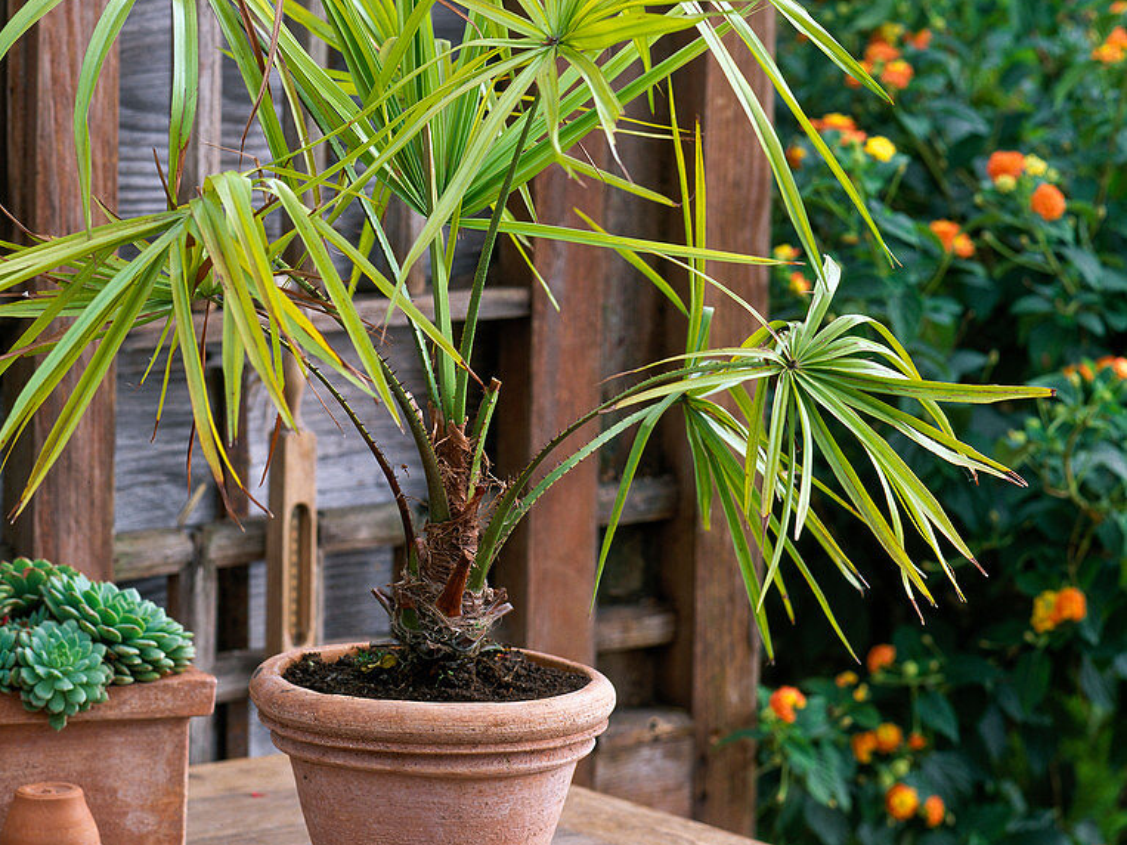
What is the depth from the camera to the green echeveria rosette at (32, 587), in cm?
353.9
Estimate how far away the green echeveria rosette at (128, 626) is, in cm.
348.9
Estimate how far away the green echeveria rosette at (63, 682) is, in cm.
344.0
